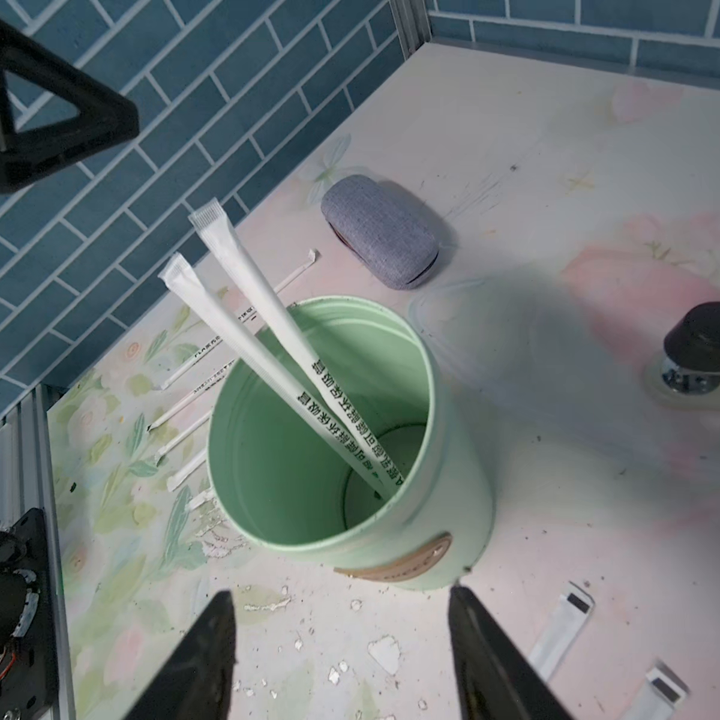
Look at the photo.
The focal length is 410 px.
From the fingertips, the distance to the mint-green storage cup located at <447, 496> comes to 0.086 metres.
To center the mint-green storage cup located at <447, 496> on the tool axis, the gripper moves 0.047 metres to the right and 0.029 metres down.
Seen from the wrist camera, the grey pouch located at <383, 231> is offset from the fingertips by 0.045 metres to the right.
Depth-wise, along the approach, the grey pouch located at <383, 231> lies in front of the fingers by 0.325 metres.
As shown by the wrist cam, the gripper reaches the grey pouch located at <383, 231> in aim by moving up.
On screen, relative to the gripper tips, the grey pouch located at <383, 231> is higher.
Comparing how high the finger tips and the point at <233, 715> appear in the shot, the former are higher.
